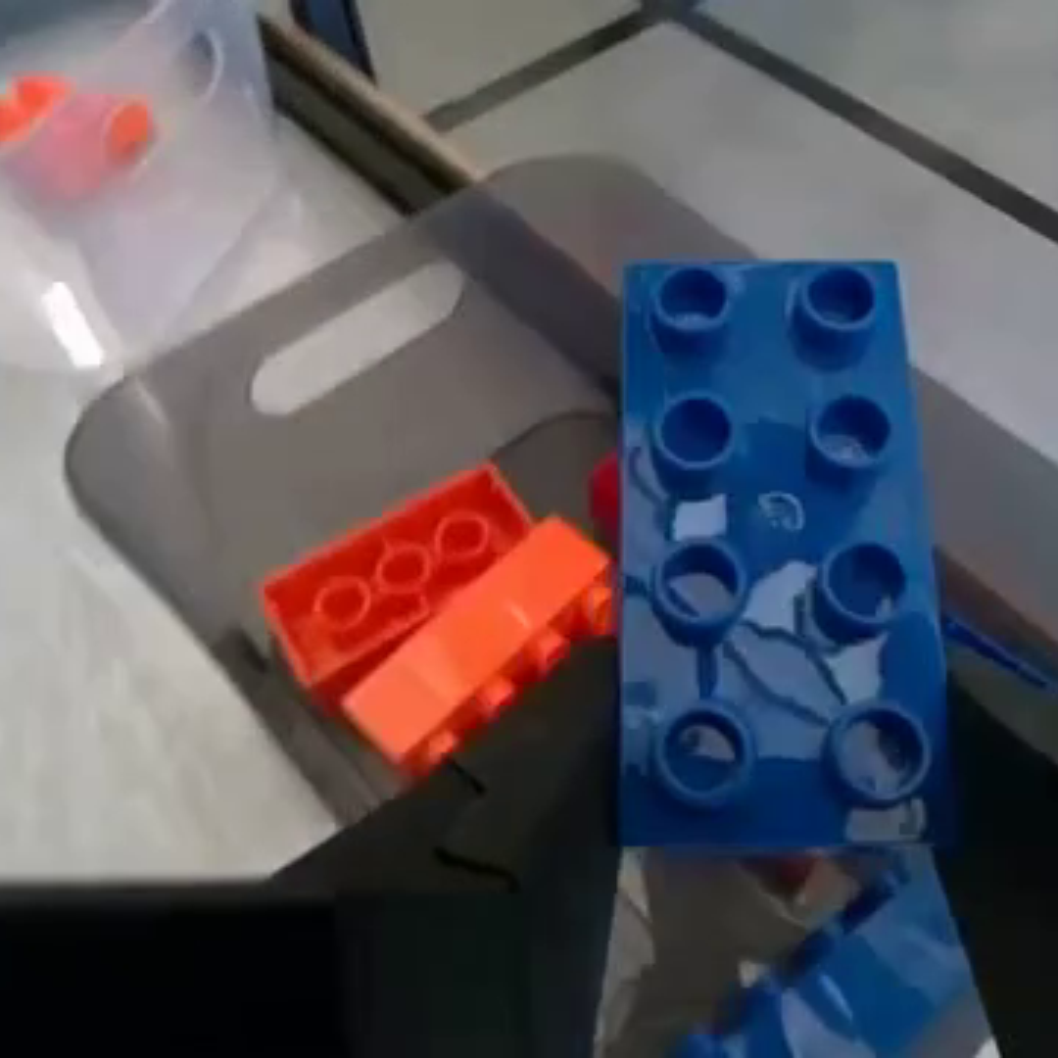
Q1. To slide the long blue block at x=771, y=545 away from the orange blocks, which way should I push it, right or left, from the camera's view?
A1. right

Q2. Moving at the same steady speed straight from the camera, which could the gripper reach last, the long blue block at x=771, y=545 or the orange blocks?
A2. the orange blocks

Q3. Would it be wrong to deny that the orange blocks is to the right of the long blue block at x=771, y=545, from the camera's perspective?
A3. no

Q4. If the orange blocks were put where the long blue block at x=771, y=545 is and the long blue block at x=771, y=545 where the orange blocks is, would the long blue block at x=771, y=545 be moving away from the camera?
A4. yes

